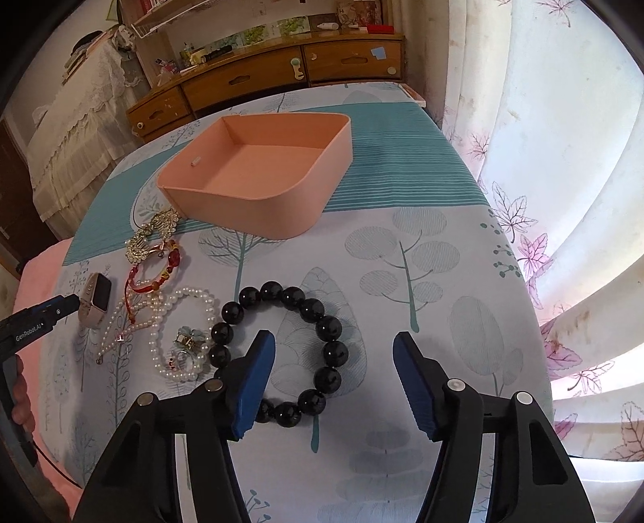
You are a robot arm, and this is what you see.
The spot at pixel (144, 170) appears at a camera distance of 31.8 cm.
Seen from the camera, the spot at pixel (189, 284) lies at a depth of 18.1 cm.
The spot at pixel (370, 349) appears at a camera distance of 14.1 cm.
